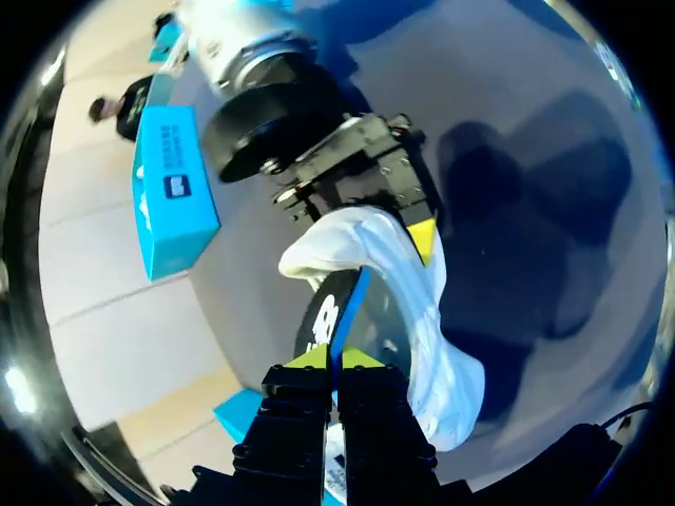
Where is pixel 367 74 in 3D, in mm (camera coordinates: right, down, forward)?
(33, -189, 170)

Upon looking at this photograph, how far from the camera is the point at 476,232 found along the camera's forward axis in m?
0.162

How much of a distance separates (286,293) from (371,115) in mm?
267

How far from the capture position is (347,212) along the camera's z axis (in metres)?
0.141

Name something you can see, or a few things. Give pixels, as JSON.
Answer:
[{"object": "insole", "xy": [340, 311]}]

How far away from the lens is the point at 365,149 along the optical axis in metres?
0.126

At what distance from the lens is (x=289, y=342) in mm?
349

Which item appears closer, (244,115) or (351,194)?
(244,115)

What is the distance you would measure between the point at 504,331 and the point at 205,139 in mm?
277

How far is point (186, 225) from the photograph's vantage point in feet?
1.091

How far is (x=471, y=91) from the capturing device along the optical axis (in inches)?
4.90

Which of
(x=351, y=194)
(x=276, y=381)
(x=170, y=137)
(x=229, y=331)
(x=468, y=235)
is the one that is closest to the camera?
(x=276, y=381)

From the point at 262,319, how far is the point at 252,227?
0.169 metres

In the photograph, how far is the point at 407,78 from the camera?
152mm

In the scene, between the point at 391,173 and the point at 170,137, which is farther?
the point at 170,137

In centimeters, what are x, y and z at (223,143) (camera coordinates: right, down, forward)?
(-5.4, -5.5, 8.7)

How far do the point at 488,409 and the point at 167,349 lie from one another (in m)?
1.905

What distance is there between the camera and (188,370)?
4.310 ft
